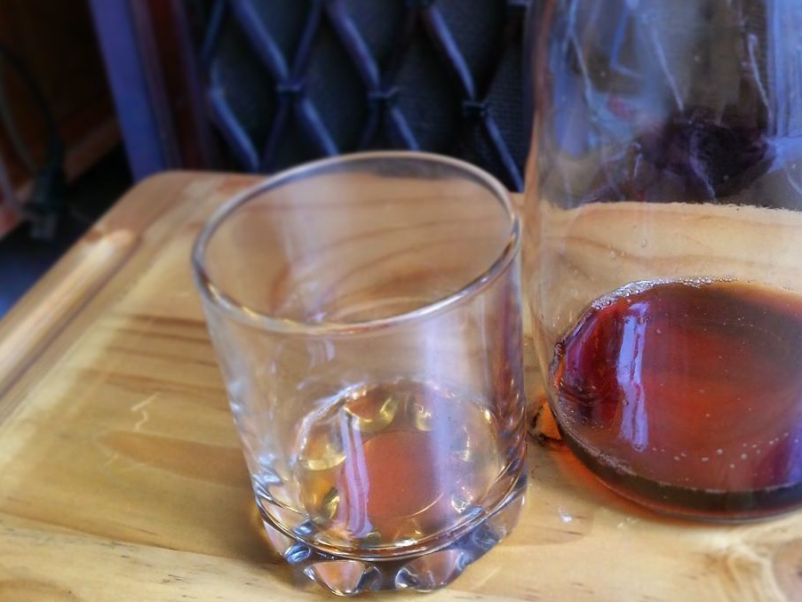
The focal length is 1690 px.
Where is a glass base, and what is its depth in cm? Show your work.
Position in the image: (397, 565)
Endpoints: (290, 569), (516, 524)
Size in pixels = √((516 - 290)² + (569 - 524)²) = 230 px
True size ≈ 5.5 cm
Distance from the camera = focal length · true size / size in pixels = 1690 · 5.5 / 230 = 40.4 cm
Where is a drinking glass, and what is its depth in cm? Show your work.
Position in the image: (374, 365)
Endpoints: (346, 160), (404, 587)
Size in pixels = √((404 - 346)² + (587 - 160)²) = 431 px
True size ≈ 10.9 cm
Distance from the camera = focal length · true size / size in pixels = 1690 · 10.9 / 431 = 42.7 cm
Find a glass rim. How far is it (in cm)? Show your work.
Position in the image: (358, 325)
Endpoints: (192, 272), (519, 222)
Size in pixels = √((519 - 192)² + (272 - 222)²) = 331 px
True size ≈ 7.9 cm
Distance from the camera = focal length · true size / size in pixels = 1690 · 7.9 / 331 = 40.3 cm
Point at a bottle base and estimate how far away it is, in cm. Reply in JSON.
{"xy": [721, 498], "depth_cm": 40.9}
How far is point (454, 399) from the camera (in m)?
0.433
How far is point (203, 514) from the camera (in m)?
0.437
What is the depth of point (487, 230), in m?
0.464
